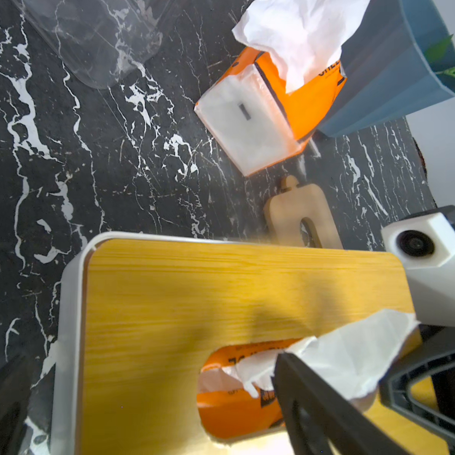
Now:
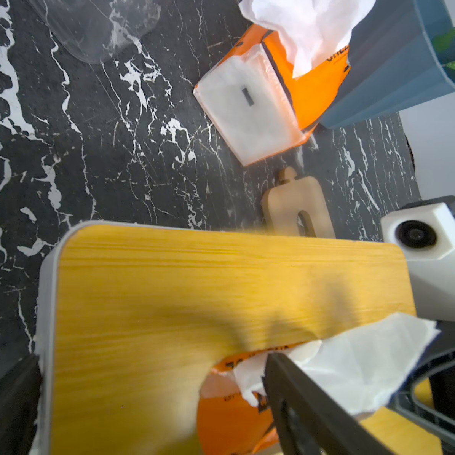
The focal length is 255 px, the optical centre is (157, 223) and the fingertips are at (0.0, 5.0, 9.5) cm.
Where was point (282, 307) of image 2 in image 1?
[274, 307]
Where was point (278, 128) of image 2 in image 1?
[274, 139]
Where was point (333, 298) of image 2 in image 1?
[324, 301]
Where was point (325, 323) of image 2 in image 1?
[317, 323]
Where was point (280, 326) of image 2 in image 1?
[272, 324]
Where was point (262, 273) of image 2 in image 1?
[255, 278]
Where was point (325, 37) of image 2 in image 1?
[317, 54]
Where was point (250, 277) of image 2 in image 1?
[244, 281]
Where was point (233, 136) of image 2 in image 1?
[233, 149]
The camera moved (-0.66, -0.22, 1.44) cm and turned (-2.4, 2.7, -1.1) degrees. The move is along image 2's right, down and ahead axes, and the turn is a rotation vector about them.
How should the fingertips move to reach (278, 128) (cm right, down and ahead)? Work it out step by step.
In image 1: (274, 139)
Lens distortion: small
Corrected for the turn = (274, 139) rotated by (2.4, -2.7, 1.1) degrees = (263, 131)
Parallax in x = 263 - 278 = -15 px
Pixels from centre = 263 - 157 = 106 px
Depth = (focal length * move right - pixels from centre * move ahead) / parallax = (255 * (-0.66) - 106 * 1.44) / (-15) = (-168.3 - 152.64) / (-15) = -320.94 / (-15) = 21.4 cm
Right of the camera ≈ 10.1 cm
Down from the camera ≈ -7.5 cm
From the fingertips = (right, down, depth) - fingertips = (10.1, -7.5, 21.4) - (0.0, 5.0, 9.5) = (10.1, -12.5, 11.9) cm
Between the fingers? no
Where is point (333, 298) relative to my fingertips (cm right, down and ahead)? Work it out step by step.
In image 1: (324, 301)
Lens distortion: small
Corrected for the turn = (324, 301) rotated by (2.4, -2.7, 1.1) degrees = (304, 290)
Parallax in x = 304 - 333 = -29 px
Pixels from centre = 304 - 157 = 147 px
Depth = (focal length * move right - pixels from centre * move ahead) / parallax = (255 * (-0.66) - 147 * 1.44) / (-29) = (-168.3 - 211.68) / (-29) = -379.98 / (-29) = 13.1 cm
Right of the camera ≈ 9.1 cm
Down from the camera ≈ 3.6 cm
From the fingertips = (right, down, depth) - fingertips = (9.1, 3.6, 13.1) - (0.0, 5.0, 9.5) = (9.1, -1.4, 3.6) cm
Between the fingers? no
